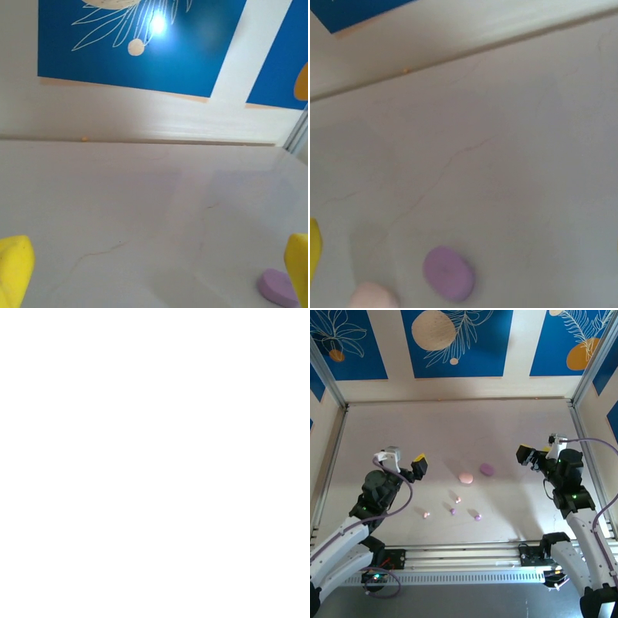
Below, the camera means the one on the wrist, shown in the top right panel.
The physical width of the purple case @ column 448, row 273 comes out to 1.7 inches.
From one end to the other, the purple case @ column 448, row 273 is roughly 2.5 inches.
